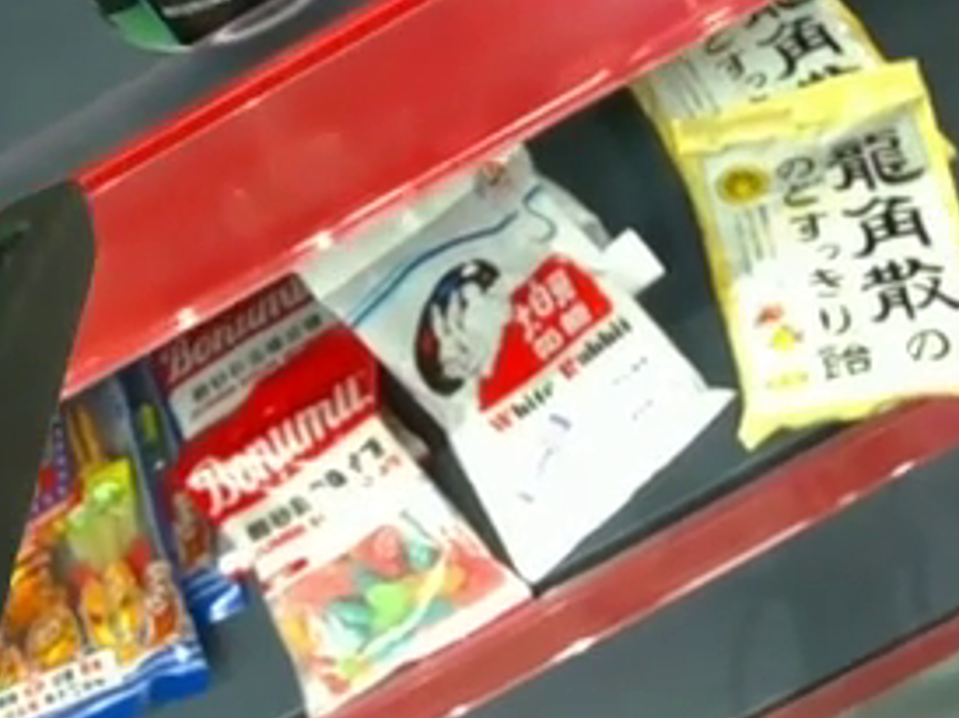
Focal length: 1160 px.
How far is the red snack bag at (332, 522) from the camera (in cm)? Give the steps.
True size ≈ 16.4 cm
Edge pixels: (248, 396), (423, 658)
Size in the image = √((423 − 248)² + (658 − 396)²) = 315 px
Depth = focal length × true size / size in the image = 1160 × 16.4 / 315 = 60.4 cm
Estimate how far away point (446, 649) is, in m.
0.580
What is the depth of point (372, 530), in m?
0.591
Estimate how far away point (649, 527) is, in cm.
57.8
